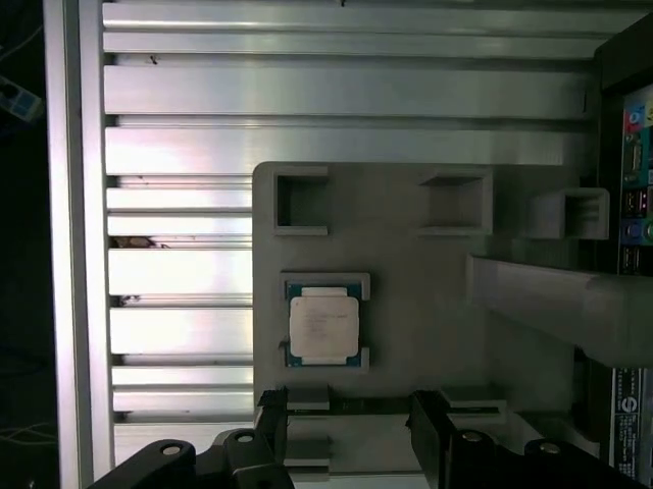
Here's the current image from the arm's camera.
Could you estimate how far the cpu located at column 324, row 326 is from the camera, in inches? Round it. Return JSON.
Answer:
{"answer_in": 10}
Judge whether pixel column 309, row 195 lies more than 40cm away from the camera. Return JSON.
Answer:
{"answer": false}
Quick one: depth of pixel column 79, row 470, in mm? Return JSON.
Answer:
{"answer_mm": 271}
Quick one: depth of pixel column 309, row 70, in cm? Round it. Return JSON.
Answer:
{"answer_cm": 26}
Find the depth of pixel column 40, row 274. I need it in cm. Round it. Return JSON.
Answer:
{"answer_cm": 106}
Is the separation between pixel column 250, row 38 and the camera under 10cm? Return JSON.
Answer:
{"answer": false}
